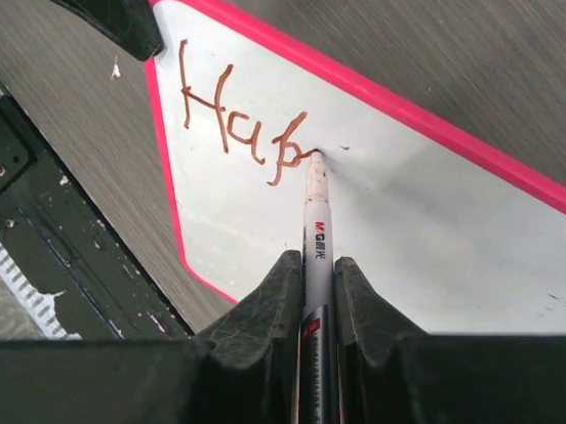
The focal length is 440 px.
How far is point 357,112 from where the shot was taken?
0.15 meters

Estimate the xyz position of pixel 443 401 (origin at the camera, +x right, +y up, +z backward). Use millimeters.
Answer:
(11, -14, -30)

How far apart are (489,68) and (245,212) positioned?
23.5 centimetres

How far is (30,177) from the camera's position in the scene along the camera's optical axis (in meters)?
0.46

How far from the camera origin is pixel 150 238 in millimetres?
432

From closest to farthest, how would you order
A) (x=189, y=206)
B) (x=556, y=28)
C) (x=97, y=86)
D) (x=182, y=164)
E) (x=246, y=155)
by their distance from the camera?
(x=246, y=155) → (x=182, y=164) → (x=189, y=206) → (x=556, y=28) → (x=97, y=86)

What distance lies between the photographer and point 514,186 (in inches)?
5.39

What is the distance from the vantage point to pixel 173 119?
22.0 cm

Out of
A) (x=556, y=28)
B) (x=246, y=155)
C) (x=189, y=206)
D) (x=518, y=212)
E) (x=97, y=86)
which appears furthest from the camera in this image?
(x=97, y=86)

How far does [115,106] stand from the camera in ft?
1.40

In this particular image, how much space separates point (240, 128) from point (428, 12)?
238 millimetres

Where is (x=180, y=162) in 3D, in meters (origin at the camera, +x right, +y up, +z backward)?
(-0.055, 0.027, -0.250)

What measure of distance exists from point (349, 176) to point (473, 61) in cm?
23.2

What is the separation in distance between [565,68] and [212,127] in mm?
287

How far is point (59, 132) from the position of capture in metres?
0.45

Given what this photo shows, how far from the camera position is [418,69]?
1.158 feet

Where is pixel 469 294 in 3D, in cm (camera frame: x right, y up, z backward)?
(8.3, -3.7, -19.1)

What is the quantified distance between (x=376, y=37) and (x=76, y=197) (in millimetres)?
317

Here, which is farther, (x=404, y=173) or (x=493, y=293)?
(x=493, y=293)

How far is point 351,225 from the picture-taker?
7.94 inches

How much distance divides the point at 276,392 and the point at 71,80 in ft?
1.46

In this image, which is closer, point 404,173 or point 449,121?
point 404,173
